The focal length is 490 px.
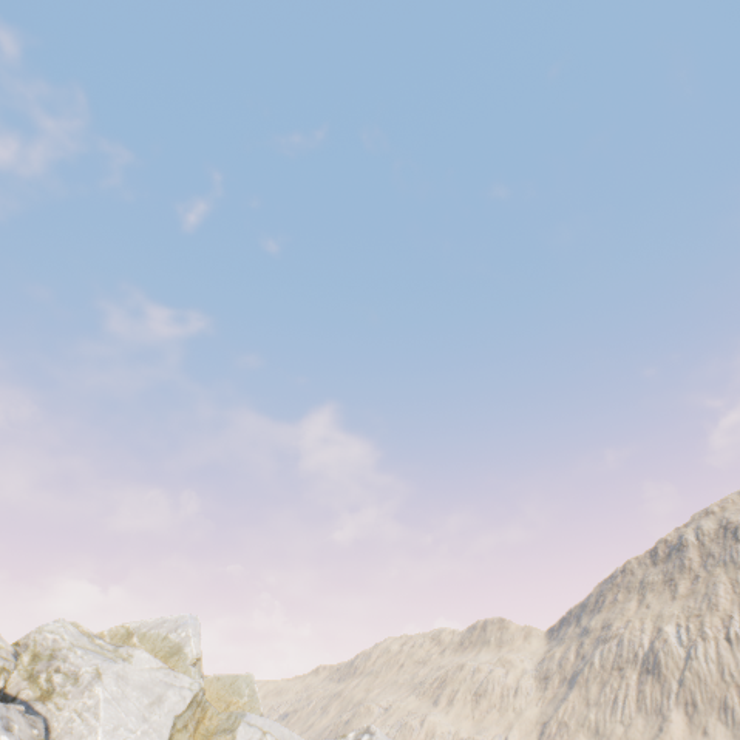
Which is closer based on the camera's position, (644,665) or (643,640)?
(644,665)

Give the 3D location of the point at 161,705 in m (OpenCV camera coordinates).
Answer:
(-7.92, 12.98, 18.85)

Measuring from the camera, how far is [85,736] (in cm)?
1640

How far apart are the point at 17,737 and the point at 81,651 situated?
3.84 m

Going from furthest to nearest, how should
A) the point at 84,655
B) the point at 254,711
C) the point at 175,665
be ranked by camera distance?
the point at 254,711 → the point at 175,665 → the point at 84,655

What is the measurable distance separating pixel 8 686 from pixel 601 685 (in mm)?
78495

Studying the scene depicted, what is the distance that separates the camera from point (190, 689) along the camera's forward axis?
20.2 metres

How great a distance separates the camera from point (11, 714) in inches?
644

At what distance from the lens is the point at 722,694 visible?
2142 inches

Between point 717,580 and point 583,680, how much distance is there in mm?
26738

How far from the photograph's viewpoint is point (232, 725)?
66.8 ft

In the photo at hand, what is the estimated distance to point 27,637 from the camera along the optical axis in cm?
2021

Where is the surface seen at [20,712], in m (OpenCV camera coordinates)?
(-11.61, 11.59, 16.70)

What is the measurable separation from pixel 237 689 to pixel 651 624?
248 ft

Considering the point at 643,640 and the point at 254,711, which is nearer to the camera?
the point at 254,711

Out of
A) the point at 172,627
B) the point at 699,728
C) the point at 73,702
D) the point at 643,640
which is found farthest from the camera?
the point at 643,640

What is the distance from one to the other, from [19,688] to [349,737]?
41.8 ft

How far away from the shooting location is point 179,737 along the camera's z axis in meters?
18.8

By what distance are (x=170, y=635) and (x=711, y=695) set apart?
65.7m

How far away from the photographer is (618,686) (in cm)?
6625

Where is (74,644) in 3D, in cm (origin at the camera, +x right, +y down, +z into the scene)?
(-1169, 1110, 1993)

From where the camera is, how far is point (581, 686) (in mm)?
72105
